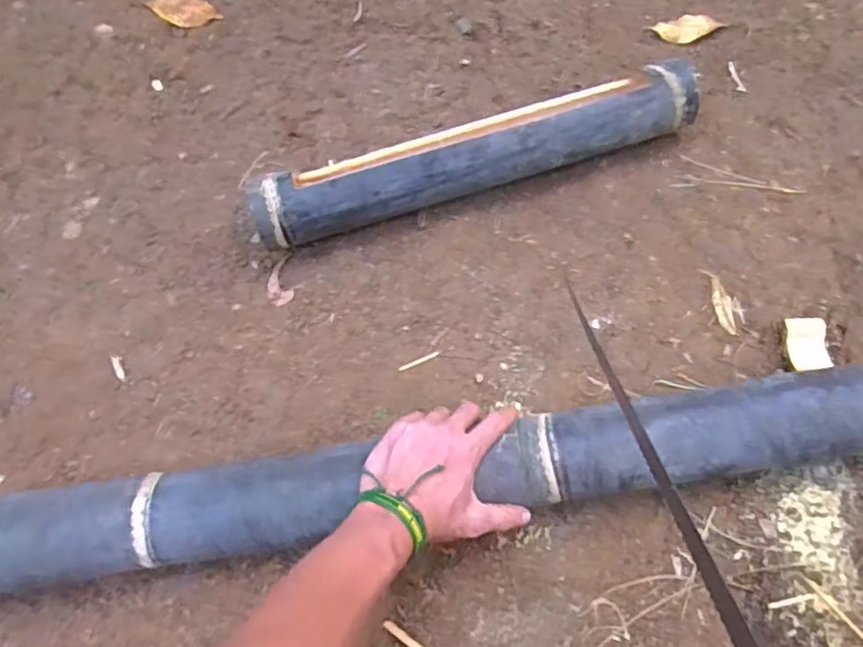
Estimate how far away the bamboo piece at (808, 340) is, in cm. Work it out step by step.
Endpoints: (808, 317), (808, 370)
Real size ≈ 5.5 cm
Apparent size = 370 - 317 = 53 px
Focal length ≈ 630 px
Distance = focal length · real size / apparent size = 630 · 5.5 / 53 = 65.4 cm
